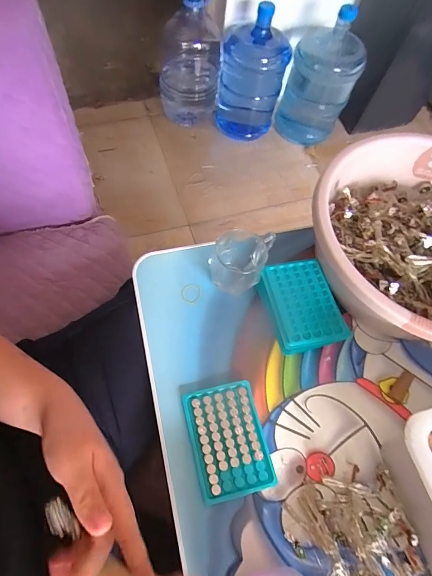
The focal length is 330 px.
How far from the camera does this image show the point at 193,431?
0.425 metres

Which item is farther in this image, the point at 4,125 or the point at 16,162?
the point at 16,162

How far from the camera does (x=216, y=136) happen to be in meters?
1.410

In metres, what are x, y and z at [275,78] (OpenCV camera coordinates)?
(0.207, -0.741, 1.201)

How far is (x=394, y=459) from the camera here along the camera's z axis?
0.443 m

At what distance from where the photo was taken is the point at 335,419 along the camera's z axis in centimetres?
46.0

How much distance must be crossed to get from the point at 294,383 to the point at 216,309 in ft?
0.507

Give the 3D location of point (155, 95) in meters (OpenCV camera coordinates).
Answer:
(-0.291, -0.903, 1.547)

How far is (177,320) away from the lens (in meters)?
0.498

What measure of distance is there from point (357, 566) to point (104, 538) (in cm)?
29.4

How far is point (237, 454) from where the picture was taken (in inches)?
16.46

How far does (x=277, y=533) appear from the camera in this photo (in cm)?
39.7

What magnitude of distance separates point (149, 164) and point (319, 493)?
1.216m

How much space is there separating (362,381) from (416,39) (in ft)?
4.386

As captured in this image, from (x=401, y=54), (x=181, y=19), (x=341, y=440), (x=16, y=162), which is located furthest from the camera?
(x=401, y=54)

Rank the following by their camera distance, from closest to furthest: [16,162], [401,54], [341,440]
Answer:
[341,440] → [16,162] → [401,54]

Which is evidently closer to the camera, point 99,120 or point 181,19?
point 181,19

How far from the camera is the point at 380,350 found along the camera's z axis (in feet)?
1.683

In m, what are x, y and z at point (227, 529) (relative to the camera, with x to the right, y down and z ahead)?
(0.013, 0.289, 0.390)

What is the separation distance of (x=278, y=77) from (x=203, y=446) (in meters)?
1.250

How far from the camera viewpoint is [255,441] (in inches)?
16.78

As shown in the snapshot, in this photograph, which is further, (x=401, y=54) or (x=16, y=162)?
(x=401, y=54)

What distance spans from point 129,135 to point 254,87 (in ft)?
1.650
